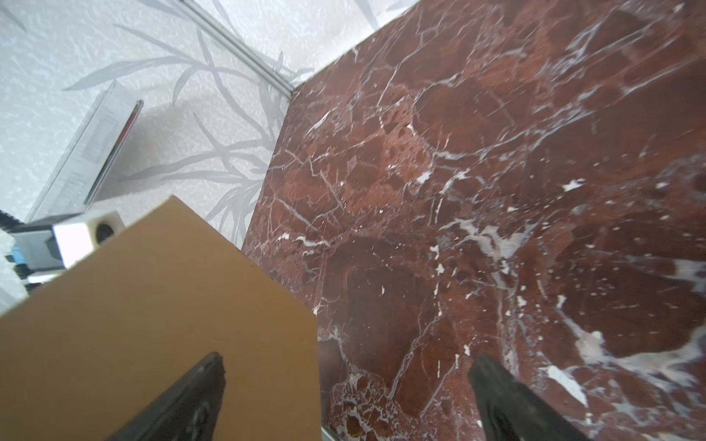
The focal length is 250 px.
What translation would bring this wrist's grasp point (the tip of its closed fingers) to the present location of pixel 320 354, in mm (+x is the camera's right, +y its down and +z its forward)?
(-34, 137, 283)

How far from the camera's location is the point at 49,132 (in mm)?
528

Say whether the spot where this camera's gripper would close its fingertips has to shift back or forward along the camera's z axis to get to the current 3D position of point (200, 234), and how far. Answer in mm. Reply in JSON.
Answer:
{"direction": "forward", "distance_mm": 81}

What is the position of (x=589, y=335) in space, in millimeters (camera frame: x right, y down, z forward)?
(191, 82, 193)

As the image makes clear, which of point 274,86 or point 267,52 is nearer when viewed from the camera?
point 267,52

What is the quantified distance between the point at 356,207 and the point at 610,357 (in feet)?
1.06

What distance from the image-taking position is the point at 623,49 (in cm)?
23.6

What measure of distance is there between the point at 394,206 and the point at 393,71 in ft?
0.88

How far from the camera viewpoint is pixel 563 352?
199mm

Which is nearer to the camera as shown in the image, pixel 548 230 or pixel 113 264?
pixel 113 264

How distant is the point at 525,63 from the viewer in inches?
11.73

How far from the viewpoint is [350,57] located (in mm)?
615

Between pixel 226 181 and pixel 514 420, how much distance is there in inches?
32.48

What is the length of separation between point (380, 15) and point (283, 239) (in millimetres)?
533

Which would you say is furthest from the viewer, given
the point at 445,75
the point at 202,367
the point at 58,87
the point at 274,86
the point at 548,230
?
the point at 274,86

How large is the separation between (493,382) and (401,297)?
240mm

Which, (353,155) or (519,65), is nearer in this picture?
(519,65)

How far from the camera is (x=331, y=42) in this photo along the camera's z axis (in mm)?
678

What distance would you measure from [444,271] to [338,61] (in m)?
0.60

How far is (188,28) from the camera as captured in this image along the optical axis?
2.246 feet

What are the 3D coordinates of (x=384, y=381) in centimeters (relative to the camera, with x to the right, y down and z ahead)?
(4.9, 17.7, 29.5)

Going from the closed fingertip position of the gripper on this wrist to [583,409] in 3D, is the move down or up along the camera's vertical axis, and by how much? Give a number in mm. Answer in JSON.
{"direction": "down", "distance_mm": 79}

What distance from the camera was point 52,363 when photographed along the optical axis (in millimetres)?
83

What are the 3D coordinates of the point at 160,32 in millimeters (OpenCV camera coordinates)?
(-476, -462, 645)

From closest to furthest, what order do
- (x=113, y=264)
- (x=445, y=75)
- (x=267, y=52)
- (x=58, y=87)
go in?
(x=113, y=264), (x=445, y=75), (x=58, y=87), (x=267, y=52)

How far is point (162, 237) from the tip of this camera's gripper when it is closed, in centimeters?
13.0

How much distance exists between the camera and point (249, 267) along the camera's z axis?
197 millimetres
